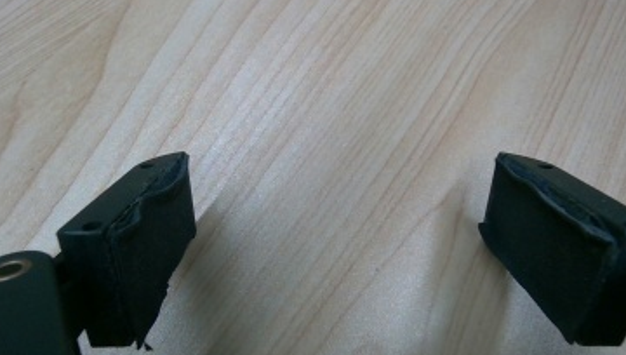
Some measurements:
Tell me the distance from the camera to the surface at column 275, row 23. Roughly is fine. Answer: About 13 cm from the camera.
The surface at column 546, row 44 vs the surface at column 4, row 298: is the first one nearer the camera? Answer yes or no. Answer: no
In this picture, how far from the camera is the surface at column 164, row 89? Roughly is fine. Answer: 12 cm.
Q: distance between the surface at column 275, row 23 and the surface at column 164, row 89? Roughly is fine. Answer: Straight line: 4 cm.
